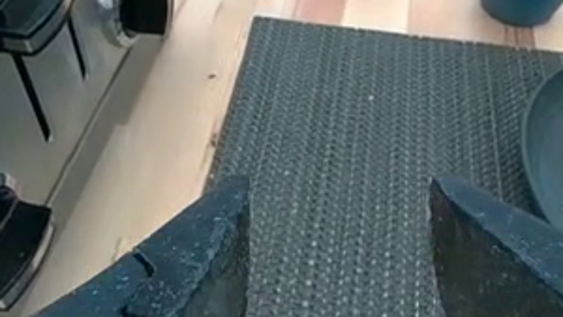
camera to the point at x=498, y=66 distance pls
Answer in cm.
39.0
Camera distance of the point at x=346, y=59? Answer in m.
0.391
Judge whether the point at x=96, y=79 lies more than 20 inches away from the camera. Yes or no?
No.
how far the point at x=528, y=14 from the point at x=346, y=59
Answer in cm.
13.1
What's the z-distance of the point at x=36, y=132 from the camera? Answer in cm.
25.6
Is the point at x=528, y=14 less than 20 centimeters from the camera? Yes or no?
No.
